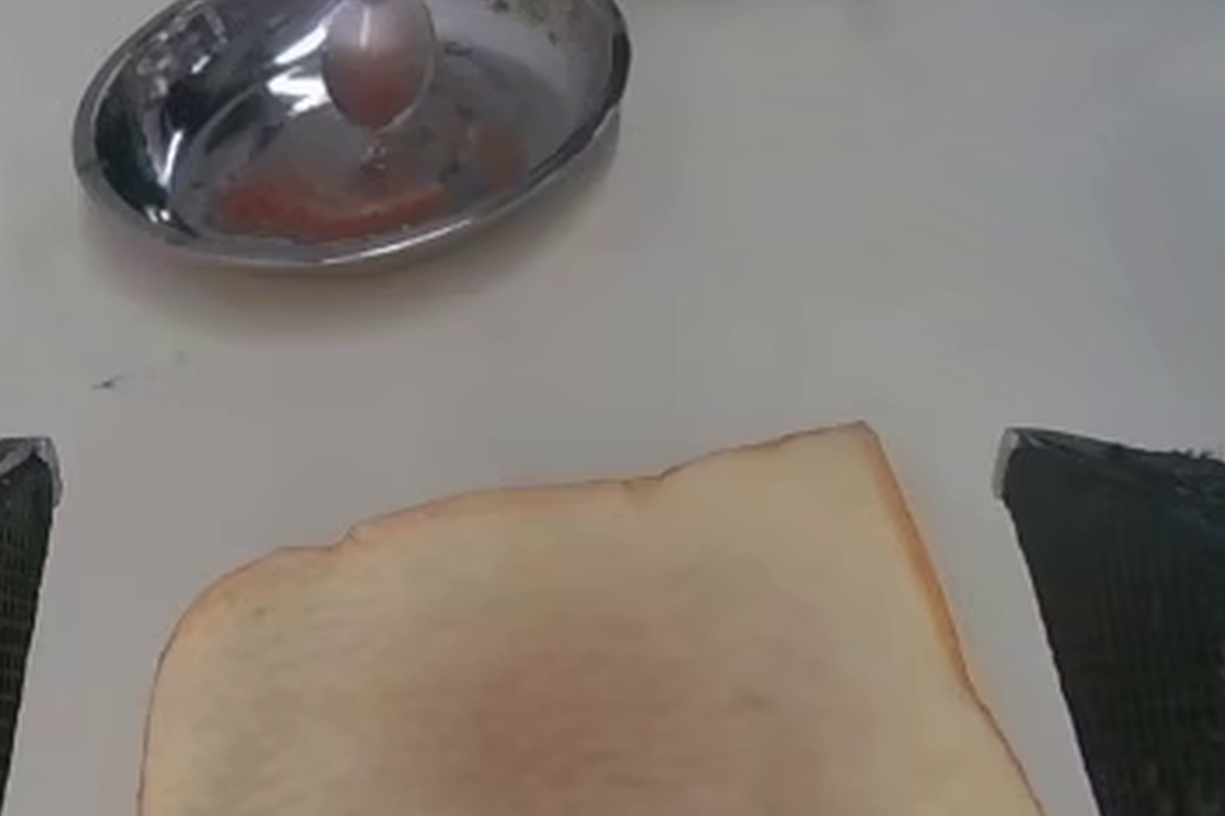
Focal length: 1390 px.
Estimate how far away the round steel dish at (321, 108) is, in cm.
33.7
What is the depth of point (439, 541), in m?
0.249
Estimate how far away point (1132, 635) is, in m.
0.084
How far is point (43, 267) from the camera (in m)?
0.344
